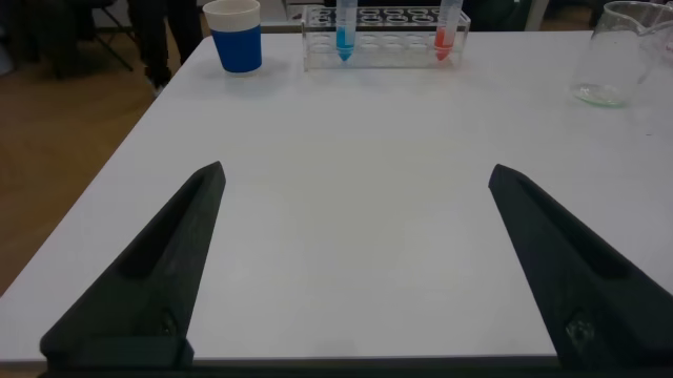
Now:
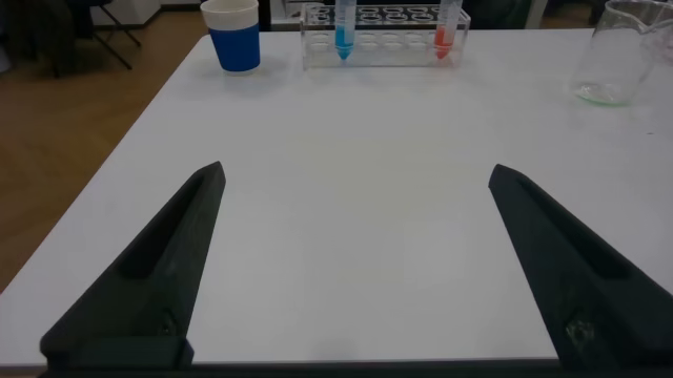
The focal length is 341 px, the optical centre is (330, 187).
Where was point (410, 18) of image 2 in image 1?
[411, 20]
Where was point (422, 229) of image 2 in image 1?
[422, 229]
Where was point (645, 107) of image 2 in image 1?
[644, 108]
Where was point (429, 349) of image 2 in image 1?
[429, 347]
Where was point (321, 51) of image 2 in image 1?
[322, 53]
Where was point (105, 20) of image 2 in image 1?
[107, 22]
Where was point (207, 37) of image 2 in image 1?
[209, 38]
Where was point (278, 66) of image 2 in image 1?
[279, 67]
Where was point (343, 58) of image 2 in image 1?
[344, 59]
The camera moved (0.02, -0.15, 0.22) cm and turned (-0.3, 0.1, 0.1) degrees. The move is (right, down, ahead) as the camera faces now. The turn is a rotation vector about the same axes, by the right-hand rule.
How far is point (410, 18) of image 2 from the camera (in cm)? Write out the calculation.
Same point in image 1: (411, 20)
Lens distortion: small
With the camera's turn undone = (411, 20) rotated by (0.3, -0.1, -0.1) degrees = (410, 18)
Parallax in x = 410 - 410 = 0 px, too small to triangulate
Depth by eye ≈ 52.7 cm
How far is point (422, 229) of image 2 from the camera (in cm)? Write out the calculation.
Same point in image 1: (422, 229)
Lens distortion: small
With the camera's turn undone = (422, 229) rotated by (0.3, -0.1, -0.1) degrees = (421, 227)
Parallax in y = 227 - 229 = -2 px, too small to triangulate
Depth by eye ≈ 28.7 cm
